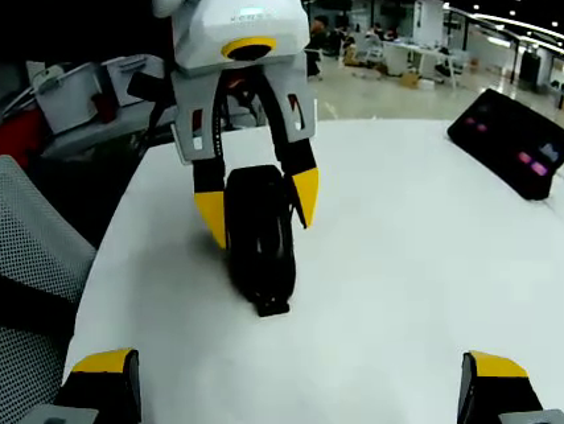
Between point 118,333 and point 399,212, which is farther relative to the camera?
point 399,212

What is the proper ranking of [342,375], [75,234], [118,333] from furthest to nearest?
1. [75,234]
2. [118,333]
3. [342,375]

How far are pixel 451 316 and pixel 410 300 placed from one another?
0.038 metres

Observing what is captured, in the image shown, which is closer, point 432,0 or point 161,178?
point 161,178

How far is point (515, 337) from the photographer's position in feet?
0.499

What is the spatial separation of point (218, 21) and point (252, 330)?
197 millimetres

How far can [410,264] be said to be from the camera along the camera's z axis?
8.96 inches

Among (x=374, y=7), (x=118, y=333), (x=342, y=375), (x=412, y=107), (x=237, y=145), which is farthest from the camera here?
(x=374, y=7)

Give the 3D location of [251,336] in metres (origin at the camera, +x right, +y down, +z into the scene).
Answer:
(-0.023, 0.089, 0.187)

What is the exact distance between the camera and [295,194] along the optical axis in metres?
0.210

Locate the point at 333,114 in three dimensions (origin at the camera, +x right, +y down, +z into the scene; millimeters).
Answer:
(456, -885, 2390)

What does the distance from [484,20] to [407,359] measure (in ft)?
20.071

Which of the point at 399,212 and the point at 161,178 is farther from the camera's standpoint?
the point at 161,178

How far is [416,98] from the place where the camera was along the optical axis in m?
2.864

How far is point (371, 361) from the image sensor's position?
0.536 feet

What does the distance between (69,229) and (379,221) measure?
0.347 metres

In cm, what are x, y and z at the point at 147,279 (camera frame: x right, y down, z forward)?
(-12.6, 6.2, 23.5)

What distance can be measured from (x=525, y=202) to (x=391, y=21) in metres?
5.797

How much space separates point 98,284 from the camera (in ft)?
0.754

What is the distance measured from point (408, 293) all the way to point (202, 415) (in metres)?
0.179

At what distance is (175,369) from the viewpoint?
16.6 cm

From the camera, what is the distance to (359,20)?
443.5 centimetres

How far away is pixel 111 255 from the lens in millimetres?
263
